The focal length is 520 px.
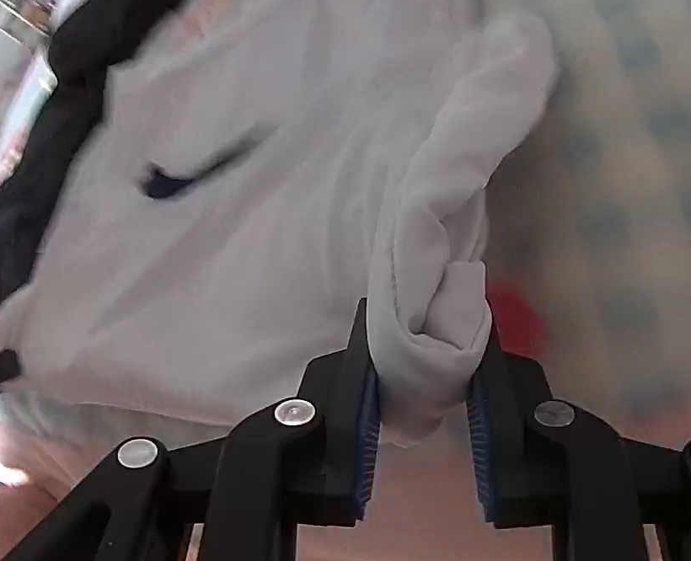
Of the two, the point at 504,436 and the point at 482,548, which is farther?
the point at 482,548

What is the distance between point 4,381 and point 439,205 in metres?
0.310

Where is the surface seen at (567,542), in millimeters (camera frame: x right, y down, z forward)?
(27, 36, 57)

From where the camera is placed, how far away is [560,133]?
150 mm

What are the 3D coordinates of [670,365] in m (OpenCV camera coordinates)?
(0.082, 0.026, 0.114)

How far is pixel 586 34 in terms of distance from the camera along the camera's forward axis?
15.0cm

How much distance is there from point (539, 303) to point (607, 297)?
0.068 ft

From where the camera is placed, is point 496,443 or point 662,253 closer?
point 496,443

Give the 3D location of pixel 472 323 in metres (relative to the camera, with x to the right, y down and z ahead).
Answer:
(0.026, 0.009, 0.105)

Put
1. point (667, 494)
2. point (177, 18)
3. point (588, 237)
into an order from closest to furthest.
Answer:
point (667, 494) < point (588, 237) < point (177, 18)

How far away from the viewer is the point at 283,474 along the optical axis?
0.075 meters

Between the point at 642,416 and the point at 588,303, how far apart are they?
0.118 ft

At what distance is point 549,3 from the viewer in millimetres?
168

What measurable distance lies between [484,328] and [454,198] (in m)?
0.036

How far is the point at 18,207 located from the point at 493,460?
2.063ft

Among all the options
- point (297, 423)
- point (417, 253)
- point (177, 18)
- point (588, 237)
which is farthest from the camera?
point (177, 18)

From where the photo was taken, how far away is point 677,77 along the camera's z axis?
0.123 metres

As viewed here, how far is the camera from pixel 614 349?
0.412 ft

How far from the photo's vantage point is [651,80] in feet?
0.425

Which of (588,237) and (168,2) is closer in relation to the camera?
(588,237)

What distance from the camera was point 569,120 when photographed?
149 millimetres

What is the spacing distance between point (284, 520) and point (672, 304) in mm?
109

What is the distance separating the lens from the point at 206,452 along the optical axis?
8.4 centimetres
